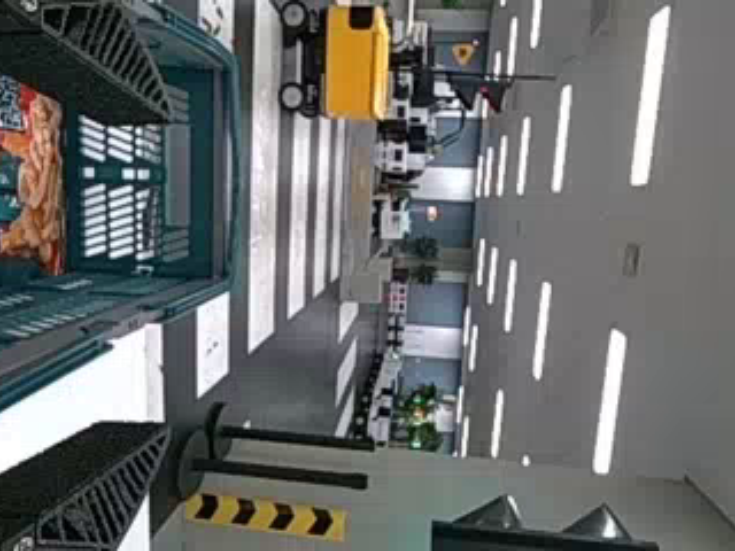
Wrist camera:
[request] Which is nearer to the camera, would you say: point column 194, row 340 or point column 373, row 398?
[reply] point column 194, row 340
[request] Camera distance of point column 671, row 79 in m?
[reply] 3.42
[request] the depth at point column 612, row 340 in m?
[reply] 4.04
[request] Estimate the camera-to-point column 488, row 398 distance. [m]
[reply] 9.74
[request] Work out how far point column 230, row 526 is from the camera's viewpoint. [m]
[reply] 2.41
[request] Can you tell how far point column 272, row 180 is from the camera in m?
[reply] 3.44
